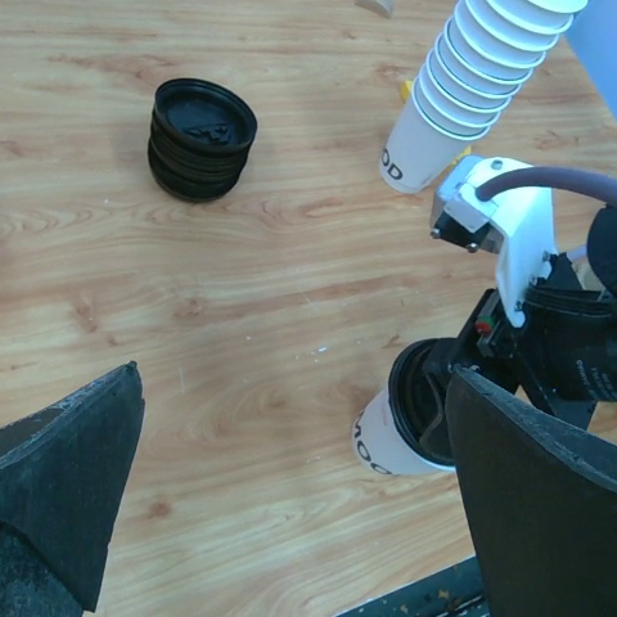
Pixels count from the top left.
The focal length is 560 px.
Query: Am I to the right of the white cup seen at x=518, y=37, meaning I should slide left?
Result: no
